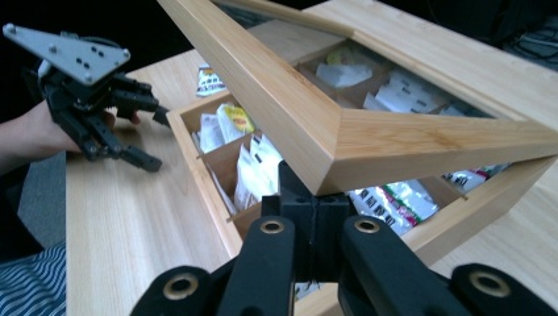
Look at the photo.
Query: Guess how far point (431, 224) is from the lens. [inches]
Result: It's roughly 6.8 inches from the lens.
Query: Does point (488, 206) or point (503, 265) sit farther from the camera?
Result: Farther: point (503, 265)
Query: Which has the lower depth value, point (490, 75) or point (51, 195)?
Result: It's point (490, 75).
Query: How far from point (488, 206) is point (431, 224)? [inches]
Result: The distance is about 2.0 inches.
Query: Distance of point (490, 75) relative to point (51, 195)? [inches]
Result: It comes to 58.2 inches.
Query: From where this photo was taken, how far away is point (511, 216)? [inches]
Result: That's 9.7 inches.
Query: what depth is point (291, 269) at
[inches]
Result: Roughly 2.2 inches.
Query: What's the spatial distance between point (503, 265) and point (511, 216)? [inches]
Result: Straight line: 1.9 inches.
